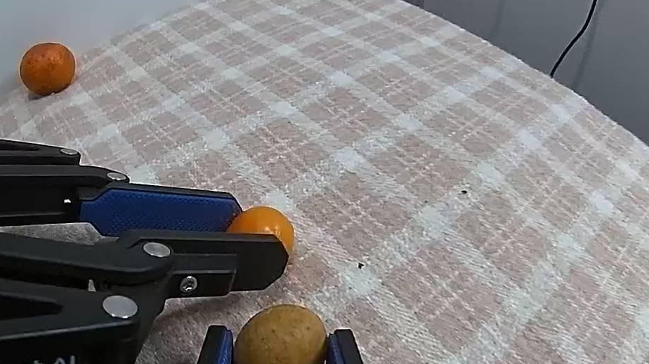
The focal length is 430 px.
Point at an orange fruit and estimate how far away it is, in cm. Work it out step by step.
Pixel: (272, 224)
Edge pixels: (238, 215), (294, 238)
Apparent span = √((294 − 238)² + (238 − 215)²) = 61 px
Actual span ≈ 2.1 cm
Distance from the camera = focal length × actual span / apparent span = 430 × 2.1 / 61 = 14.8 cm
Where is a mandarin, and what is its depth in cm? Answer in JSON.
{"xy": [48, 68], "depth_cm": 23.7}
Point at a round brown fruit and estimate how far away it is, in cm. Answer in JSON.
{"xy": [280, 351], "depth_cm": 11.2}
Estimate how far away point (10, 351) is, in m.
0.062
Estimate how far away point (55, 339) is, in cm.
6.7
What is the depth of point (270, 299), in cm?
14.8
